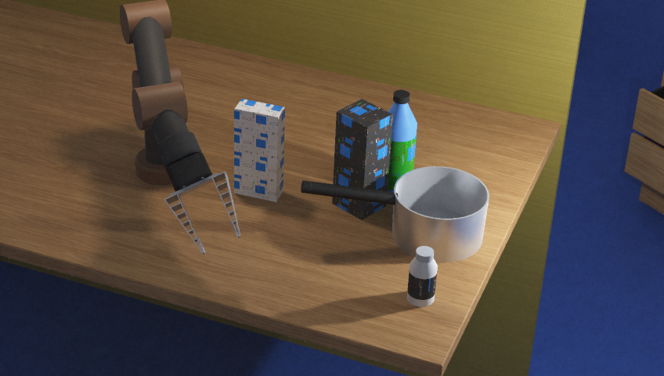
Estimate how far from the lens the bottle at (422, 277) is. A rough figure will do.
8 feet.
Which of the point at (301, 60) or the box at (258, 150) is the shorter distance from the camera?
The box at (258, 150).
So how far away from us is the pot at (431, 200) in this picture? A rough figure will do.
9 feet.
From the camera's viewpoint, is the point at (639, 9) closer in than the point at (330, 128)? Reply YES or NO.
NO.
